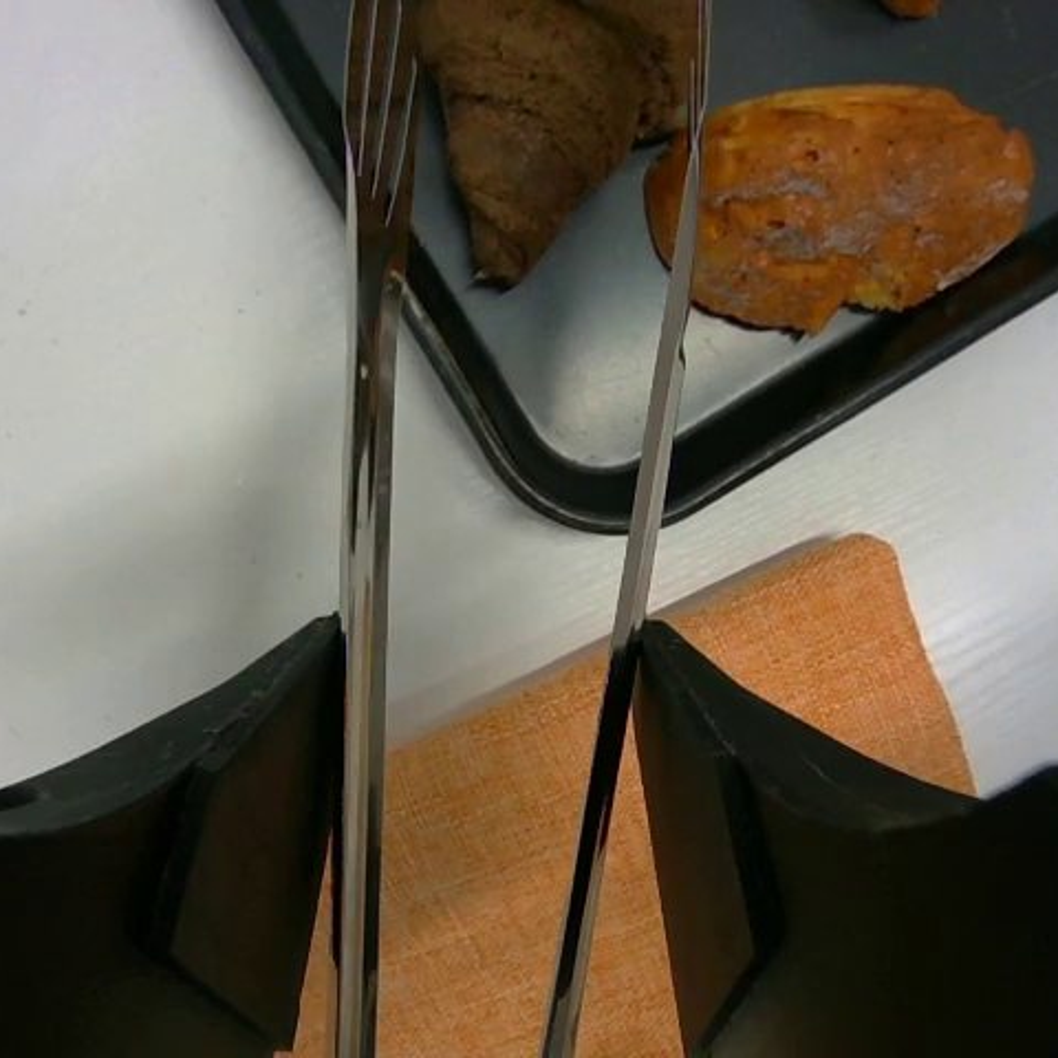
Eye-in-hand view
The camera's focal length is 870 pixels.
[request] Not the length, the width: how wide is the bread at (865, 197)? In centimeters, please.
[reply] 5.5
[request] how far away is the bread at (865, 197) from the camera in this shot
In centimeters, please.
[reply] 21.2
